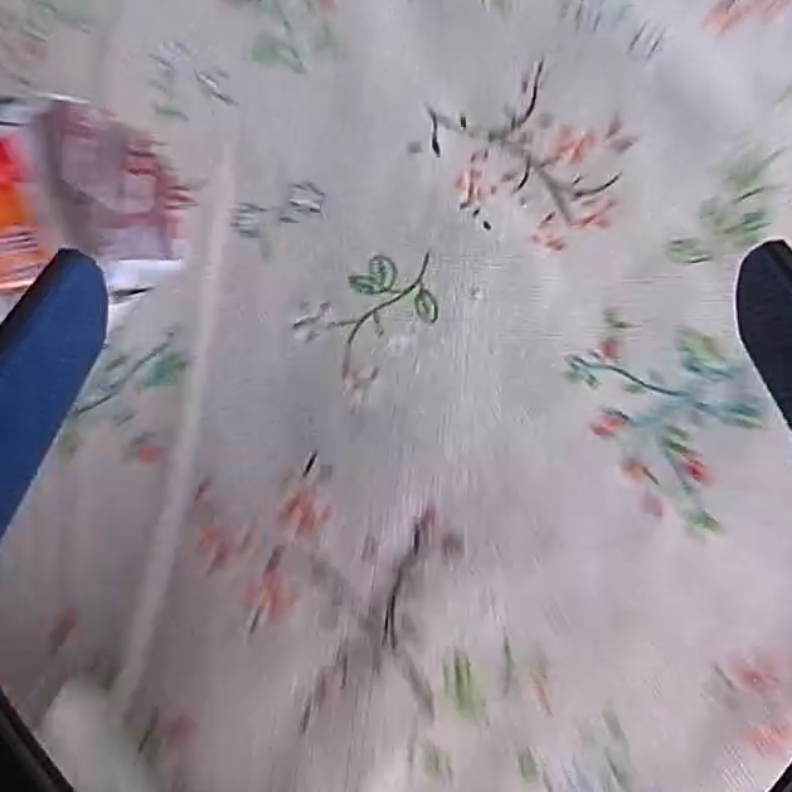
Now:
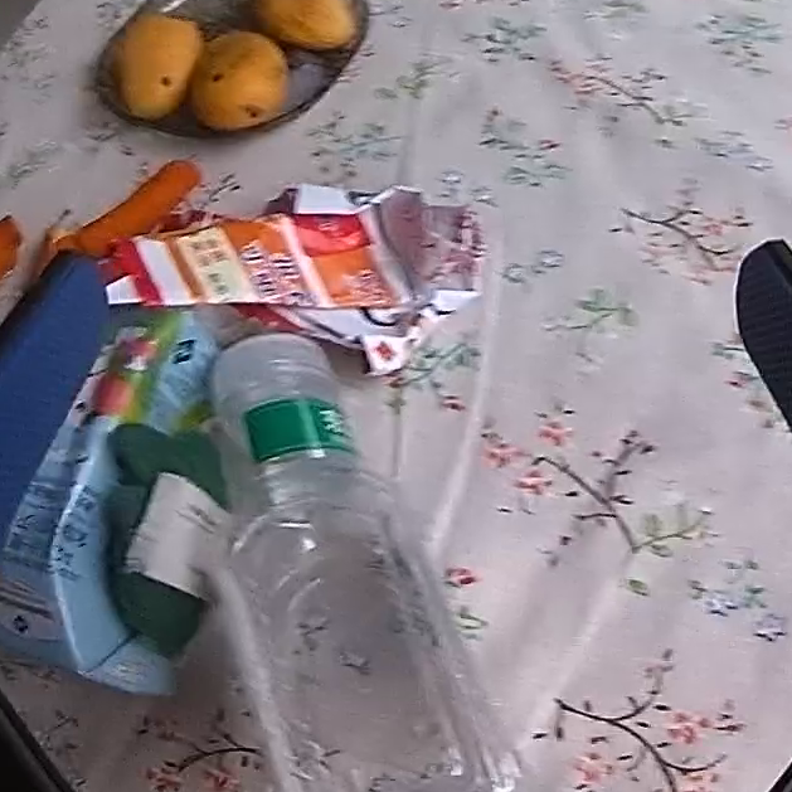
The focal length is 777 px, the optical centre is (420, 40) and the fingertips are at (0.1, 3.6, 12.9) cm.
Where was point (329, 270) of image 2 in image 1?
out of view
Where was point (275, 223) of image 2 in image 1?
out of view
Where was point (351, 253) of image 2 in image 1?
out of view
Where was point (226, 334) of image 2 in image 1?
out of view
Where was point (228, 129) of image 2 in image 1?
out of view
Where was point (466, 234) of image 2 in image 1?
[149, 175]
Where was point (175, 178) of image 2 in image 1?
out of view
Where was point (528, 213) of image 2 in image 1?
[280, 116]
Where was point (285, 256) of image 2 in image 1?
out of view
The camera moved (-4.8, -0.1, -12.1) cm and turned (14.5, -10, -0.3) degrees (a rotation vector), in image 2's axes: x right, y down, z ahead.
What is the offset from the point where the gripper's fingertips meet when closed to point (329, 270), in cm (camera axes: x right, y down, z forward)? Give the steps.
Same point in image 1: out of view, so can't triangulate
Estimated depth ≈ 27.4 cm
Right of the camera ≈ -3.4 cm
Down from the camera ≈ 8.4 cm
From the fingertips = (right, down, depth) − fingertips = (-3.4, 8.4, 27.4) − (0.1, 3.6, 12.9) = (-3.5, 4.8, 14.5) cm
Is that point where the fingertips would close? no
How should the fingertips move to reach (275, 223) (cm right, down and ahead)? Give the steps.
Same point in image 1: out of view, so can't triangulate
Estimated depth ≈ 27.4 cm
Right of the camera ≈ -5.3 cm
Down from the camera ≈ 6.7 cm
From the fingertips = (right, down, depth) − fingertips = (-5.3, 6.7, 27.4) − (0.1, 3.6, 12.9) = (-5.4, 3.1, 14.5) cm
Is that point where the fingertips would close? no
